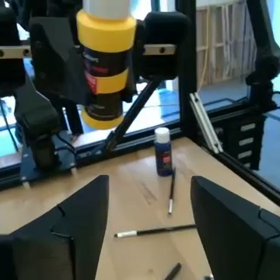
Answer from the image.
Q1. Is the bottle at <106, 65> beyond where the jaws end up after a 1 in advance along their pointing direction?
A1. Yes

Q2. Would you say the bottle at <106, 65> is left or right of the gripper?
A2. Left

